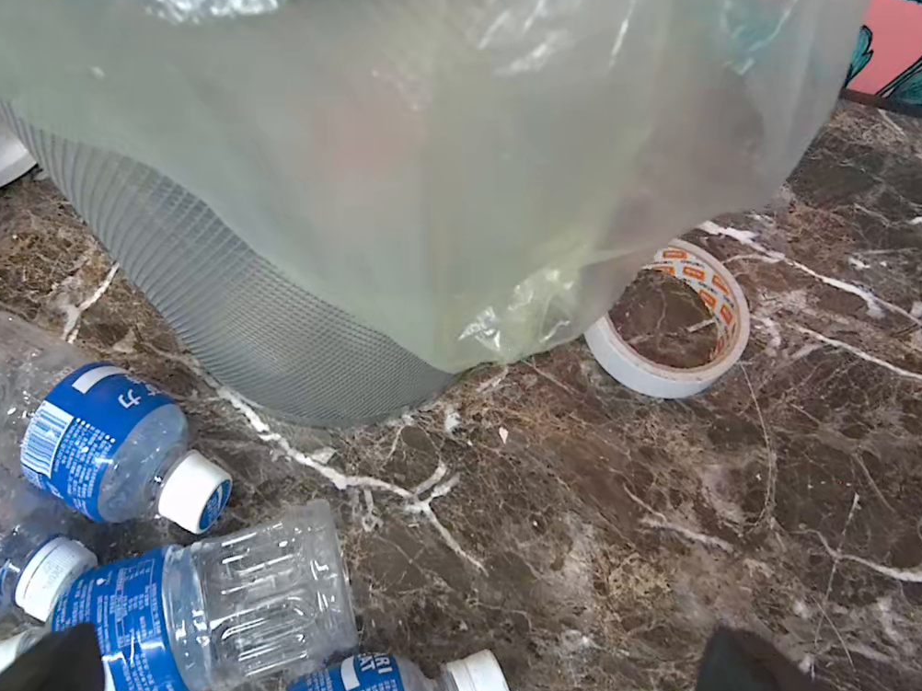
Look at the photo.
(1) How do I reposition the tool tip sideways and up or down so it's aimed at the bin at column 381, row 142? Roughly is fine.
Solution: left 0 cm, then up 6 cm
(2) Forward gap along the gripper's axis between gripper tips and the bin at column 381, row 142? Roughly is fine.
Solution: around 6 cm
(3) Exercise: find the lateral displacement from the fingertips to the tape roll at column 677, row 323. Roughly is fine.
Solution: right 18 cm
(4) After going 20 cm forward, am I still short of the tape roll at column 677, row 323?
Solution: yes
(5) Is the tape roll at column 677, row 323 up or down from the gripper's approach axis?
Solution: down
